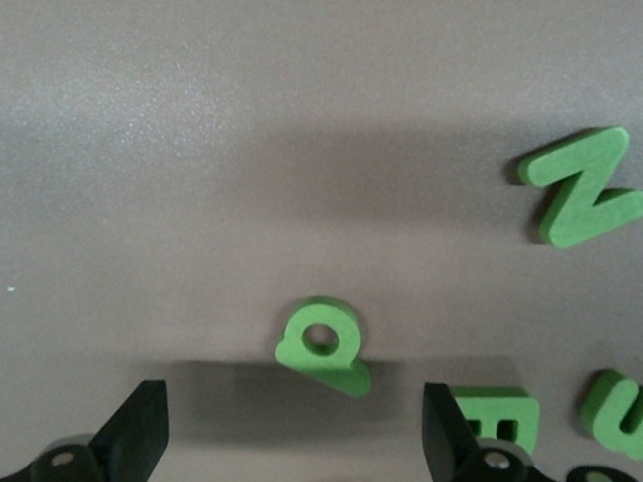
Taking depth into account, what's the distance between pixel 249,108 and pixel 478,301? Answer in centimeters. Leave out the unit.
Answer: 9.6
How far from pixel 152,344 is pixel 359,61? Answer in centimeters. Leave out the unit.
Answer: 11.3
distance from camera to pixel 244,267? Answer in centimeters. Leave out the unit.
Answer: 15.8
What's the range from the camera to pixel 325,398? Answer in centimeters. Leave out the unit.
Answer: 16.6
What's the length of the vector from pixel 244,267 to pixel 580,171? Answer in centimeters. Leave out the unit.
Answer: 10.8
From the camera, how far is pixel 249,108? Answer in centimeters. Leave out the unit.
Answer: 14.8
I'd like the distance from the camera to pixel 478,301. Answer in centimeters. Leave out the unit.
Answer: 16.0
